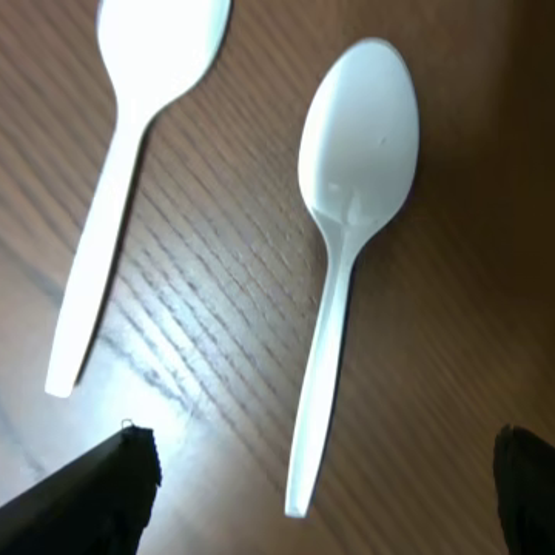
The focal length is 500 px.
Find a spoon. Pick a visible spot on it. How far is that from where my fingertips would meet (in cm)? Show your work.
Where the fingertips would meet: pixel (314, 456), depth: about 9.5 cm
Spoon: pixel (358, 151), depth: about 16.2 cm
Ahead = object depth - fingertip depth = 16.2 - 9.5 = 6.7 cm
Right of the fingertips: about 1.4 cm
Down from the fingertips: about -7.5 cm
Straight-line distance = sqrt(ahead^2 + right^2 + down^2) = sqrt(6.7^2 + 1.4^2 + (-7.5)^2) = 10.2 cm
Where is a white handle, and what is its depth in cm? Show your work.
Position in the image: (102, 228)
Opposite edges: (54, 395), (134, 123)
Size in pixels = sqrt((134 - 54)^2 + (395 - 123)^2) = 284 px
Actual size: about 10.3 cm
Depth = focal length * actual size / size in pixels = 500 * 10.3 / 284 = 18.1 cm
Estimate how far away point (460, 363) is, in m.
0.181
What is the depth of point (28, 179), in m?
0.168
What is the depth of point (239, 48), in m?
0.159
